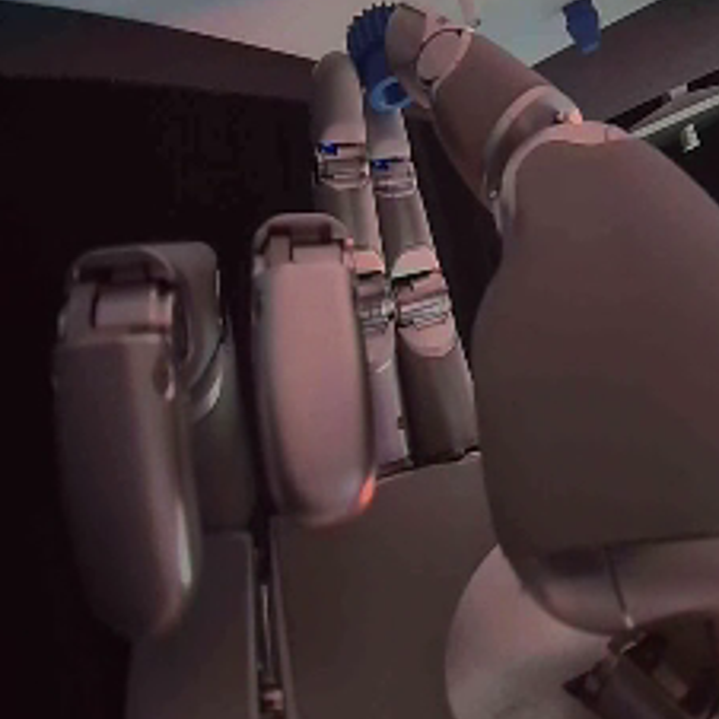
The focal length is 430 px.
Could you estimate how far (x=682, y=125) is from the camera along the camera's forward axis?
1272 mm

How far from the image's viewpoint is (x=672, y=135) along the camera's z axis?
1.350m

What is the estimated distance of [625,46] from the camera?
0.267 m

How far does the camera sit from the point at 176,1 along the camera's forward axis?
12.4cm

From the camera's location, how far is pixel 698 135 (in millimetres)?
1415

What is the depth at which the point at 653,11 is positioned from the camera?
20.8cm

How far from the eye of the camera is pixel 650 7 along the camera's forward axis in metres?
0.201

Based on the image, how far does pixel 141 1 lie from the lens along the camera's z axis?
11.8cm

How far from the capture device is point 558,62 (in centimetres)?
27.4
